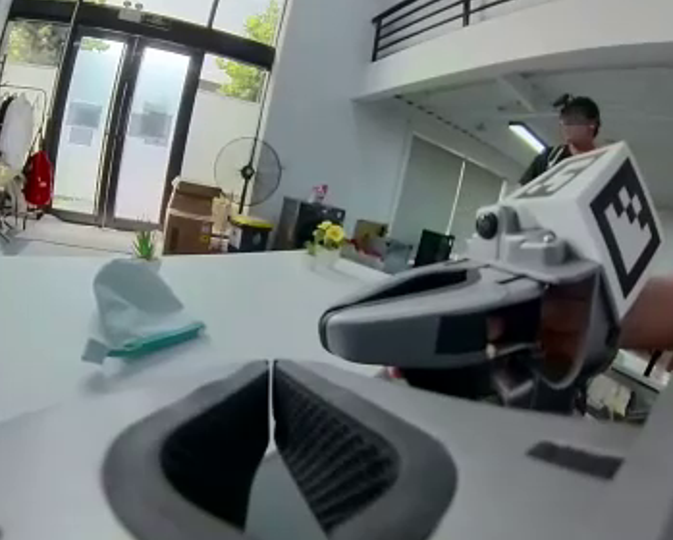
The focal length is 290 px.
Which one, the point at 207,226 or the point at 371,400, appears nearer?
the point at 371,400

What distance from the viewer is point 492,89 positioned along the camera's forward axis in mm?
2780

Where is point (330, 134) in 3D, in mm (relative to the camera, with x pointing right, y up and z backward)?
(-24, 1725, -3458)

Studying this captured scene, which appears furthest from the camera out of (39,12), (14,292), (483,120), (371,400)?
(483,120)

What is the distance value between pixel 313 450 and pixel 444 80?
3367mm

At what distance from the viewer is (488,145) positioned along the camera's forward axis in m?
5.025

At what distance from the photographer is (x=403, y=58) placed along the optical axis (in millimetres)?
2844

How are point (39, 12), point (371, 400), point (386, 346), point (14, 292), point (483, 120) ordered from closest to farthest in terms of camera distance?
point (371, 400), point (386, 346), point (14, 292), point (39, 12), point (483, 120)

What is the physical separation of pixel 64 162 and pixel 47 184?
0.451m

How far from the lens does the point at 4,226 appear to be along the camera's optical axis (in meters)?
1.696

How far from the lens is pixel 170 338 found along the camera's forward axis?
0.360 meters

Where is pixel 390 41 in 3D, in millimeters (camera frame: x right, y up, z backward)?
(864, 2940, -3160)

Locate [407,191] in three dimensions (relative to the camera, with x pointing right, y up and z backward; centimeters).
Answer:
(113.6, 118.2, -445.2)

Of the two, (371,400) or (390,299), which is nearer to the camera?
(371,400)

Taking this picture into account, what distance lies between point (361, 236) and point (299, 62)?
240.3 centimetres

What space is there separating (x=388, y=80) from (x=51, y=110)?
4.029m

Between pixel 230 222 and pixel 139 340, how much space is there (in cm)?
278.3

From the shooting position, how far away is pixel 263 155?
3.103 metres

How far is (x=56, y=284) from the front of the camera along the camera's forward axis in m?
0.369

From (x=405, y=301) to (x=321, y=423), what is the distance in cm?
8.0

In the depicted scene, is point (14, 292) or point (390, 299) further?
point (14, 292)

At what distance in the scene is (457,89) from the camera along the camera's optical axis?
3.049 m

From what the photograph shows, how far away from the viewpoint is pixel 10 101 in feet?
4.463
